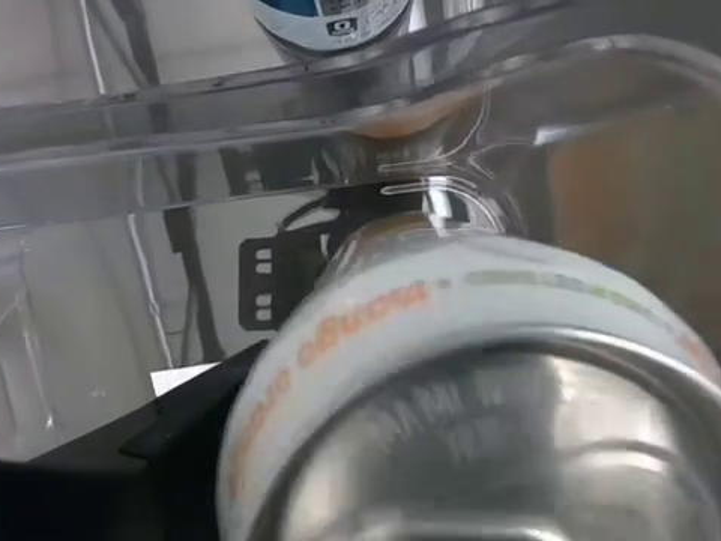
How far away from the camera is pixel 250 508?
61mm

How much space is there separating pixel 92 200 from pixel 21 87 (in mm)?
42

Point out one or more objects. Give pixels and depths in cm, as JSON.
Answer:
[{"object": "orange can", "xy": [476, 374], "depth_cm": 5.6}]

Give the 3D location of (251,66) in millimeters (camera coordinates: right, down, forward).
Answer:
(-35, -66, 161)

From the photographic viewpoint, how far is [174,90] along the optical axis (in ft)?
0.54

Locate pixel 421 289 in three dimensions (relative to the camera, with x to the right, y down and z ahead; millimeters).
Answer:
(8, 2, 62)

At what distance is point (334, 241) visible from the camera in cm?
16.5

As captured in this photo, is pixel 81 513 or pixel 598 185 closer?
pixel 81 513

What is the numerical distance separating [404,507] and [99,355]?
0.506ft

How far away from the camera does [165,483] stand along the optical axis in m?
0.06

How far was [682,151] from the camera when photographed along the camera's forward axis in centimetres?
16.0

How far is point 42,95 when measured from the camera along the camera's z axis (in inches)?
6.49

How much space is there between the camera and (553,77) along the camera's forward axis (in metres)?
0.16

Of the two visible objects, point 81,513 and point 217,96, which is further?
point 217,96

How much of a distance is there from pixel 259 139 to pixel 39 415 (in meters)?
0.13

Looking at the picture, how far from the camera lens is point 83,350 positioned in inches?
6.88

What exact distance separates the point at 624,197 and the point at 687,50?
0.05 meters
